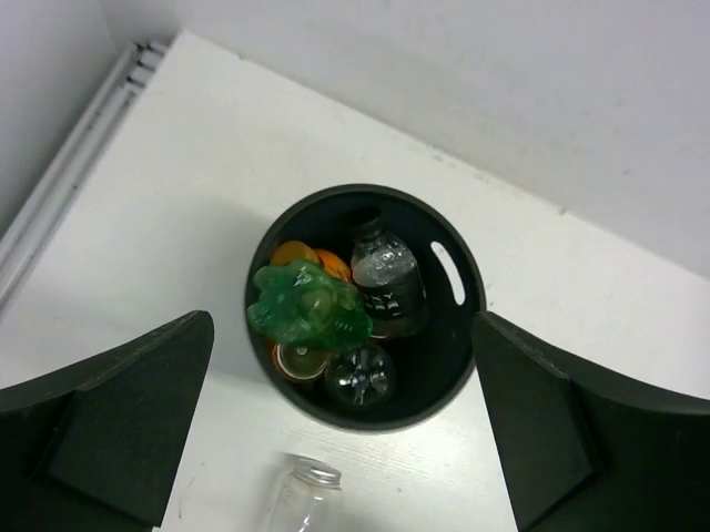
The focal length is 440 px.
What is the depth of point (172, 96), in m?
0.58
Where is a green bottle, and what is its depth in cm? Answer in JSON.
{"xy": [306, 307], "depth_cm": 28.1}
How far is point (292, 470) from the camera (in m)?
0.51
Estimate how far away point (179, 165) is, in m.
0.56
